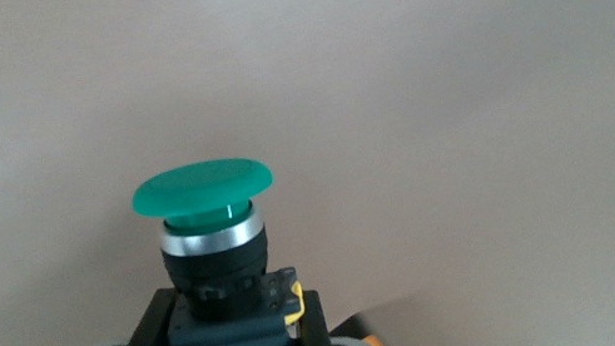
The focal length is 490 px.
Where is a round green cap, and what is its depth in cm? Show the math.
Position in the image: (199, 197)
Endpoints: (135, 211), (269, 184)
Size in the image = √((269 − 135)² + (211 − 184)²) = 137 px
Physical size ≈ 3.8 cm
Depth = focal length × physical size / size in the image = 490 × 3.8 / 137 = 13.6 cm
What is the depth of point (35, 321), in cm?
35.0
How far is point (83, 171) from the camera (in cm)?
33.3
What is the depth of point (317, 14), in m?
0.326
